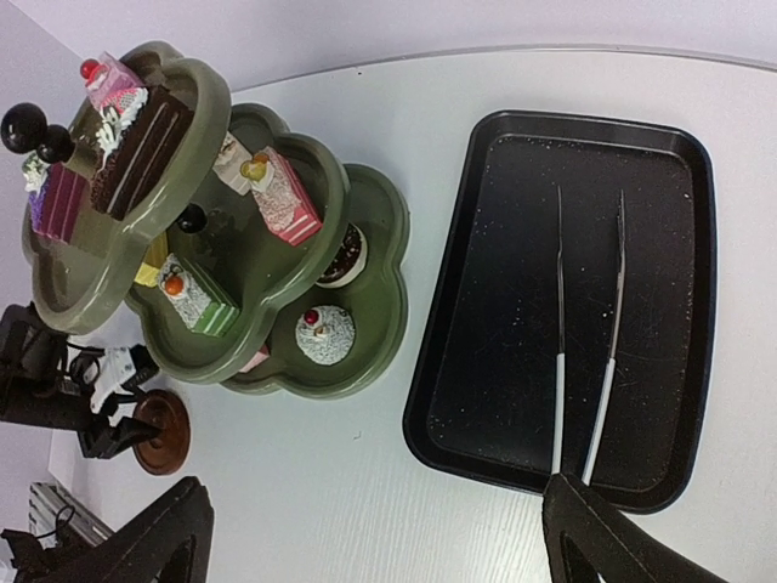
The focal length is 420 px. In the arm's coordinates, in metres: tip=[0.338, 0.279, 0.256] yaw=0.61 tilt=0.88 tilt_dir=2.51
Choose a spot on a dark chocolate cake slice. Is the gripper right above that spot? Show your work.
Dark chocolate cake slice: pixel (130, 175)
Spot straight below the gripper: (494, 454)
Gap right in the image: about -0.130 m
Gap up in the image: about 0.136 m
Image right, in the arm's axes = (cos(yaw), sin(yaw)) = (cos(0.61), sin(0.61)) = (0.820, 0.573)
Image up, in the arm's axes = (-sin(yaw), cos(yaw)) = (-0.573, 0.820)
Move = gap right * image right + gap up * image up = -0.130 * (0.820, 0.573) + 0.136 * (-0.573, 0.820) = (-0.185, 0.037) m
Target = tip + move = (0.338, 0.279) + (-0.185, 0.037) = (0.153, 0.316) m
Length of the move = sqrt((-0.185)^2 + 0.037^2) = 0.189 m
Lined up (within 0.02 m)? 0.189 >= 0.02, so no
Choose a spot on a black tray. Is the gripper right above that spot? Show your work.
Black tray: pixel (478, 413)
Spot straight below the gripper: (494, 454)
Gap right in the image: about -0.011 m
Gap up in the image: about 0.035 m
Image right, in the arm's axes = (cos(yaw), sin(yaw)) = (cos(0.61), sin(0.61)) = (0.820, 0.573)
Image up, in the arm's axes = (-sin(yaw), cos(yaw)) = (-0.573, 0.820)
Move = gap right * image right + gap up * image up = -0.011 * (0.820, 0.573) + 0.035 * (-0.573, 0.820) = (-0.029, 0.022) m
Target = tip + move = (0.338, 0.279) + (-0.029, 0.022) = (0.309, 0.301) m
Length of the move = sqrt((-0.029)^2 + 0.022^2) = 0.036 m
Lined up (within 0.02 m)? 0.036 >= 0.02, so no
